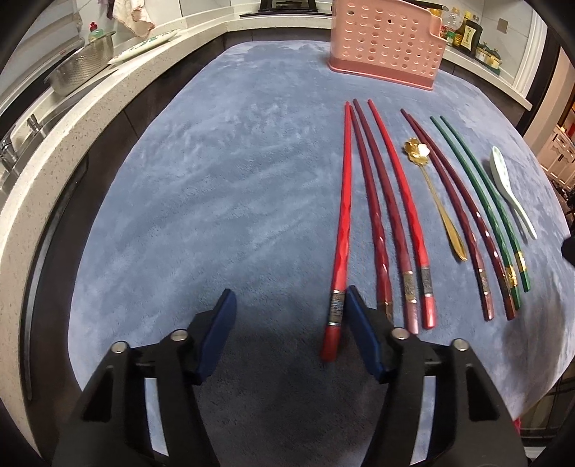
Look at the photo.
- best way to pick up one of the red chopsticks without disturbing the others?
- Grip it mid-length and lift straight up.
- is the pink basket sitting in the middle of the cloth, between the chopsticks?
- No, it's at the far edge.
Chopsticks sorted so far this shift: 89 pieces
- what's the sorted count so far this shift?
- 89 pieces
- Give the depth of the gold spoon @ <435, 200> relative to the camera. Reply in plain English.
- The depth is 151 millimetres.
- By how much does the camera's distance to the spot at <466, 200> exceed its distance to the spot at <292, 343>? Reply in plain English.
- That's about 41 millimetres.
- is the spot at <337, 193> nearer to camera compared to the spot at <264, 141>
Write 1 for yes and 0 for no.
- 1
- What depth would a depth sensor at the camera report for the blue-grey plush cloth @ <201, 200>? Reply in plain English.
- Estimated at 153 millimetres.
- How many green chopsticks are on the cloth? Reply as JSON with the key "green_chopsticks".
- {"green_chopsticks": 2}
